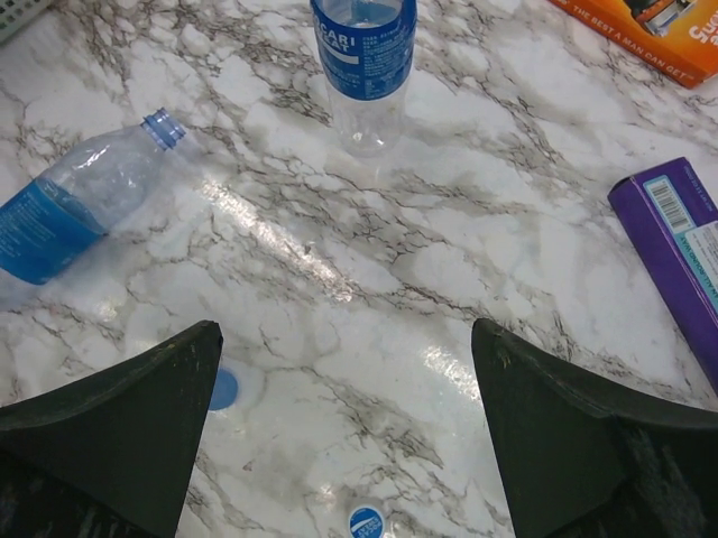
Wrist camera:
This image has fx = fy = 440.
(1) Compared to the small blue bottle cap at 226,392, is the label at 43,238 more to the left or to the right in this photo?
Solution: left
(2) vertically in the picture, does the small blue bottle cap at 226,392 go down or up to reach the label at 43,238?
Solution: up
